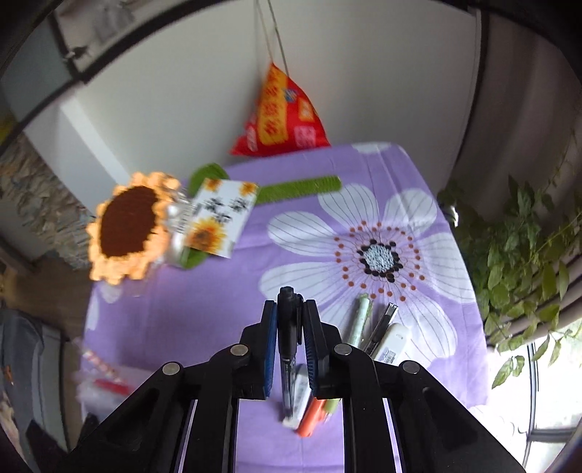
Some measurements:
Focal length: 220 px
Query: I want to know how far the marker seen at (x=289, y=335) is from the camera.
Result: 11.0 cm from the camera.
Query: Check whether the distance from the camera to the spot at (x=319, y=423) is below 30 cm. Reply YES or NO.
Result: YES.
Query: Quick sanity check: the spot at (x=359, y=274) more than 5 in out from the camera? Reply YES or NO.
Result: YES.
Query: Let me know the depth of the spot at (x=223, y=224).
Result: About 26.7 cm.
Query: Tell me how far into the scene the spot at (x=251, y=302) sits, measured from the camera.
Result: Approximately 23.6 cm.
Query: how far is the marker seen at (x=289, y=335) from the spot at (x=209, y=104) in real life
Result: Straight line: 52.6 cm.
